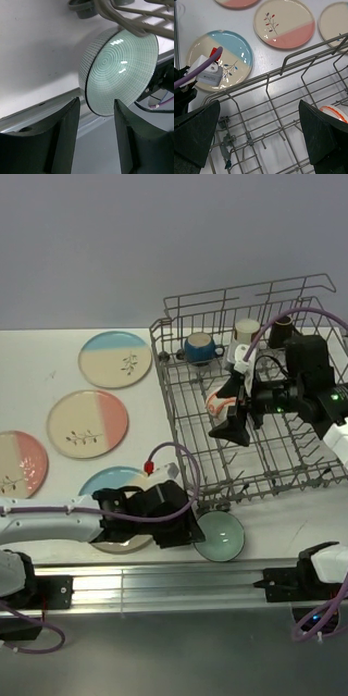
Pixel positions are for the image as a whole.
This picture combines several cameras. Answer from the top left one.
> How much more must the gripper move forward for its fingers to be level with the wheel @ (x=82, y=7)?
5.7 cm
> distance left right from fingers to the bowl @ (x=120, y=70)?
right 2.9 cm
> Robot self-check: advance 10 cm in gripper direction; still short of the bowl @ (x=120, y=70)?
no
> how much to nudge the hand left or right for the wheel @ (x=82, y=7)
left 1.3 cm
